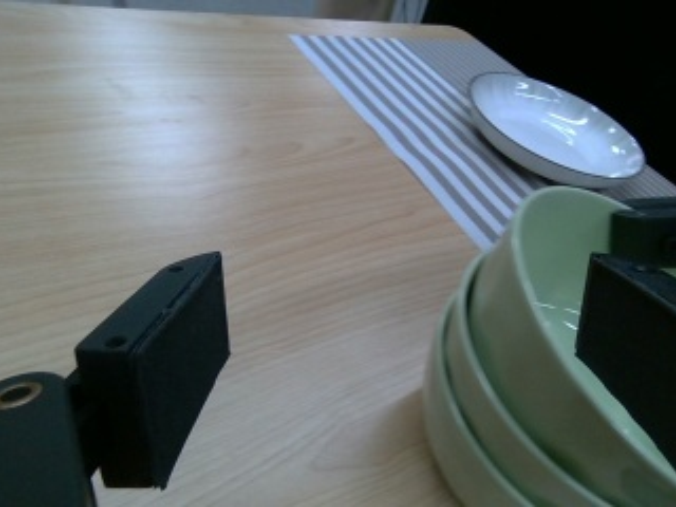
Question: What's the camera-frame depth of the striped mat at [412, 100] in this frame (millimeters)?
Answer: 459 millimeters

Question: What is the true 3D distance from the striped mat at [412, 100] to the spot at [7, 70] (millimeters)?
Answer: 338 millimeters

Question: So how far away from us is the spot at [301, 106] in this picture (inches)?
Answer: 15.8 inches

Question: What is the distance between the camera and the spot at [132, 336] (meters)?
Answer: 0.067 meters

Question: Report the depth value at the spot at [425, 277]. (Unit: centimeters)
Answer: 28.9 centimeters

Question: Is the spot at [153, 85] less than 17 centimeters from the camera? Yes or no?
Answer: no

